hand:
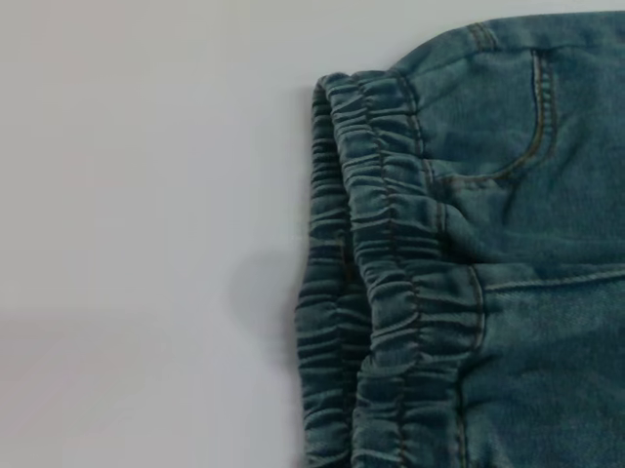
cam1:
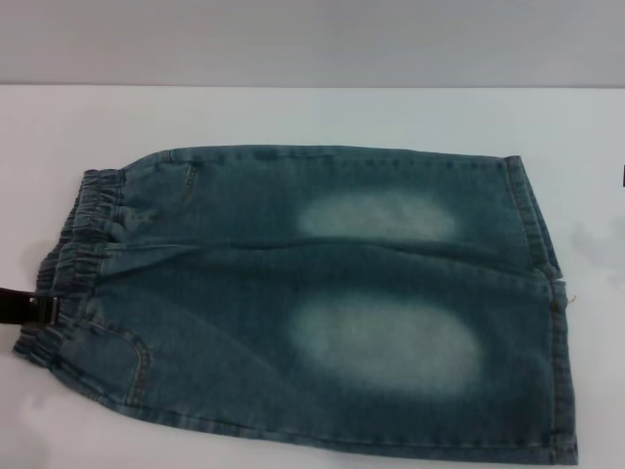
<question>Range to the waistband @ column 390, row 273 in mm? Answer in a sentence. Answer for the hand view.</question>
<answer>I'd estimate 245 millimetres.</answer>
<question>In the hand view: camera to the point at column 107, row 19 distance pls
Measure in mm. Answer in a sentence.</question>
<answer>It's roughly 330 millimetres from the lens.</answer>
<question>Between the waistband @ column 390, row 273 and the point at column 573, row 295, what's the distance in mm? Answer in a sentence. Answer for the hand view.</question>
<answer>It's about 77 millimetres.</answer>
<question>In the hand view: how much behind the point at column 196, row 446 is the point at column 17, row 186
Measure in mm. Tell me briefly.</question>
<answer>Something like 47 millimetres.</answer>
